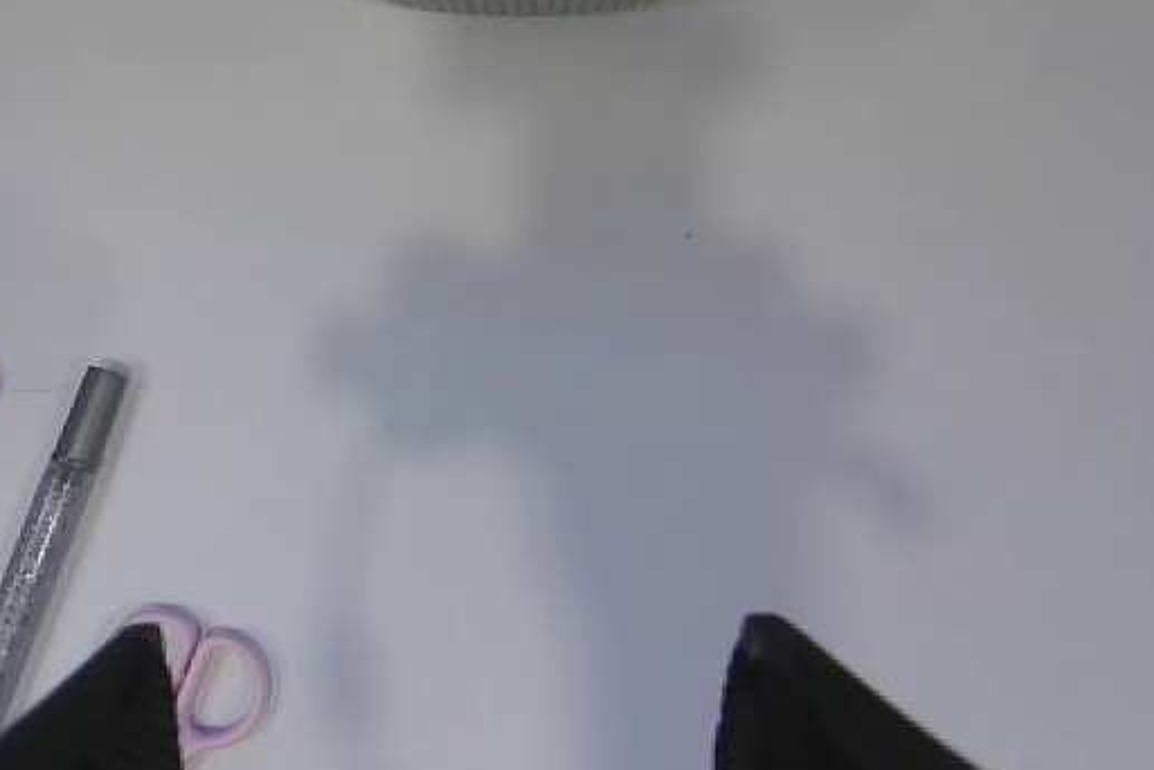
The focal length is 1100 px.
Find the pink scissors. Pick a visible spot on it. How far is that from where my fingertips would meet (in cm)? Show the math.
Where the fingertips would meet: at (441, 650), depth ≈ 12.1 cm
Pink scissors: at (194, 647), depth ≈ 34.6 cm
Ahead = object depth - fingertip depth = 34.6 - 12.1 = 22.5 cm
Right of the fingertips ≈ -7.9 cm
Down from the fingertips ≈ 4.6 cm
Straight-line distance = sqrt(ahead^2 + right^2 + down^2) = sqrt(22.5^2 + (-7.9)^2 + 4.6^2) = 24.3 cm
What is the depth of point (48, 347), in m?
0.364
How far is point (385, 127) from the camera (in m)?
0.364
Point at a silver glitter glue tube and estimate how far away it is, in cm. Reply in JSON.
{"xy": [59, 500], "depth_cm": 34.7}
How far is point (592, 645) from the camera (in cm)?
33.8
